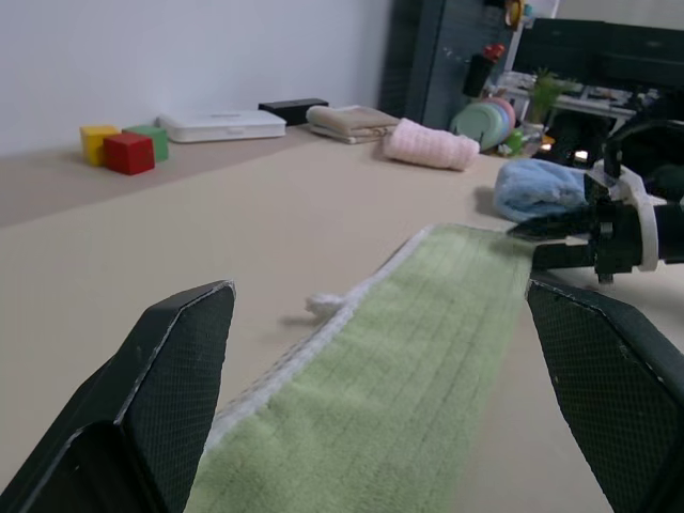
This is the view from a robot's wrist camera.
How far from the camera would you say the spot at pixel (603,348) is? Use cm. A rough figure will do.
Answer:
7 centimetres
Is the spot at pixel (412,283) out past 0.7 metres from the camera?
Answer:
no
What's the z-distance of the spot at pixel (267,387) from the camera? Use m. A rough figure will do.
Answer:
0.23 metres
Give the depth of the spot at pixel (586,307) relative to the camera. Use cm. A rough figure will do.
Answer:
8 centimetres
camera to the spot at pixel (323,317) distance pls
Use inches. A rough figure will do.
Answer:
11 inches
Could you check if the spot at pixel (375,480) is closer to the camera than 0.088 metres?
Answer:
no
